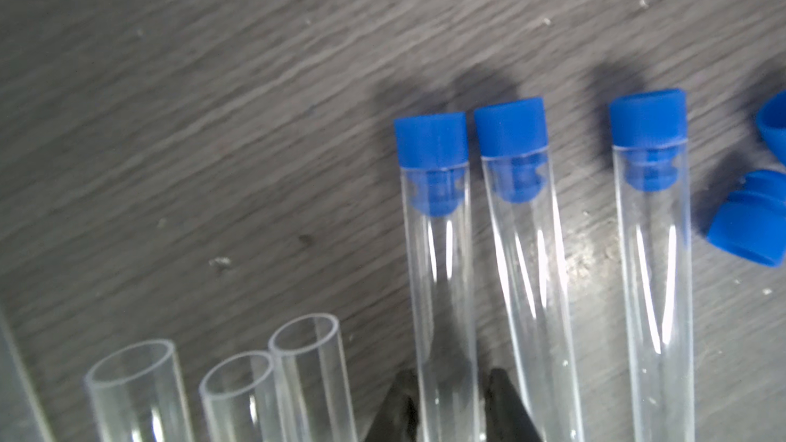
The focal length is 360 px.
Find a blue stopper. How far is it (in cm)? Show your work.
Location: (430, 141)
Edges: (429, 115), (438, 216)
Size in pixels = √((438 − 429)² + (216 − 115)²) = 101 px
True size ≈ 2.2 cm
Distance from the camera = focal length × true size / size in pixels = 360 × 2.2 / 101 = 7.8 cm
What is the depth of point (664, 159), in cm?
8.3
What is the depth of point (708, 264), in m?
0.100
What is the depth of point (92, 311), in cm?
8.5
